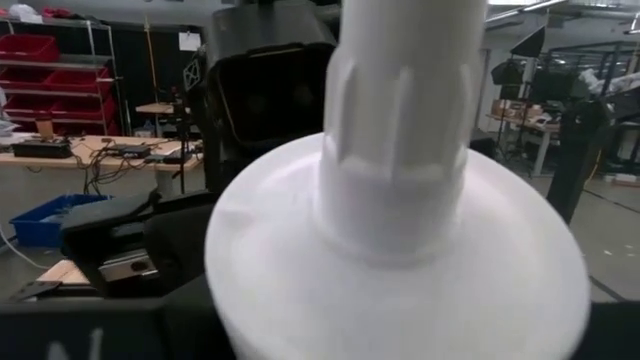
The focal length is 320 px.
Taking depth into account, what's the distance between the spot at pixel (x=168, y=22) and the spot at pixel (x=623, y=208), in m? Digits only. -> 6.77
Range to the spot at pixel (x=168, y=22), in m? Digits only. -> 4.65
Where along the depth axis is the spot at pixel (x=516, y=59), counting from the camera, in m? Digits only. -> 4.50
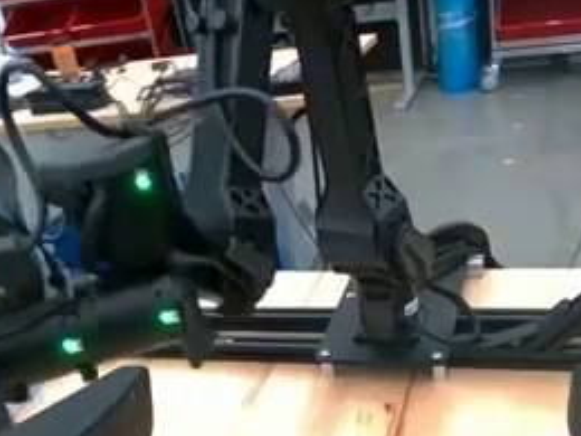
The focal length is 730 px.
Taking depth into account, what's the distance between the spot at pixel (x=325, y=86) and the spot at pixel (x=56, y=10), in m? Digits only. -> 5.14
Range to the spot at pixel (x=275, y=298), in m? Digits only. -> 0.84
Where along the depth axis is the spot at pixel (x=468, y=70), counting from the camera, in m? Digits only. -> 4.65
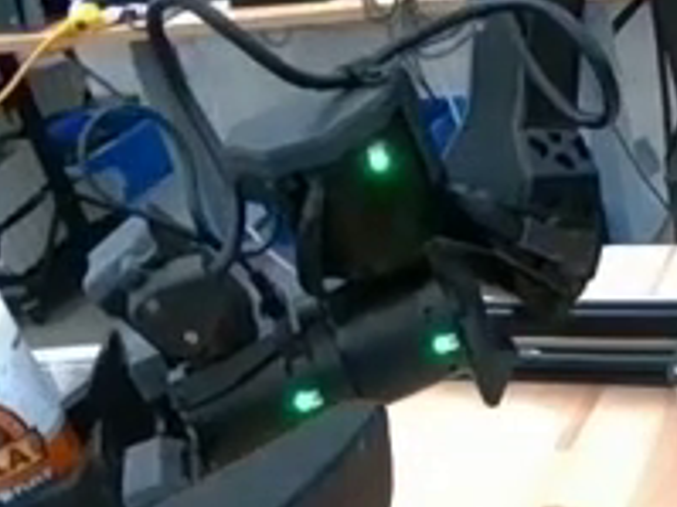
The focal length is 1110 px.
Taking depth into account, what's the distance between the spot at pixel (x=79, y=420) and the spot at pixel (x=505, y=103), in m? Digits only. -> 0.22
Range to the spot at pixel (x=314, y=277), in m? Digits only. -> 0.45
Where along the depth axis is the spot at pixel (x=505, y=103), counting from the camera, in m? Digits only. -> 0.46
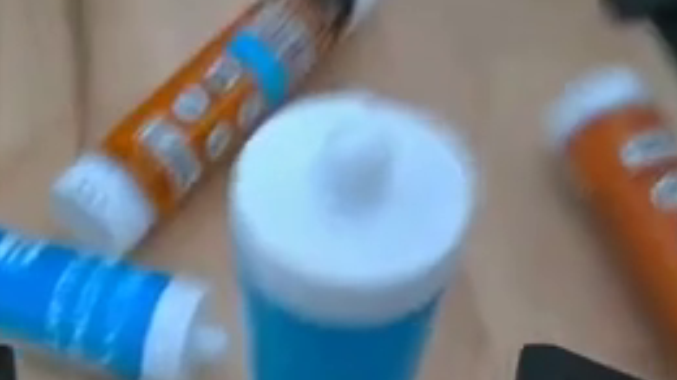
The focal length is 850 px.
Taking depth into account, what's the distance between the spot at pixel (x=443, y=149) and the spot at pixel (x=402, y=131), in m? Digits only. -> 0.01
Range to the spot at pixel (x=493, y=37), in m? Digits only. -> 0.52
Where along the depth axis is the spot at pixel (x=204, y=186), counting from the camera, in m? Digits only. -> 0.44
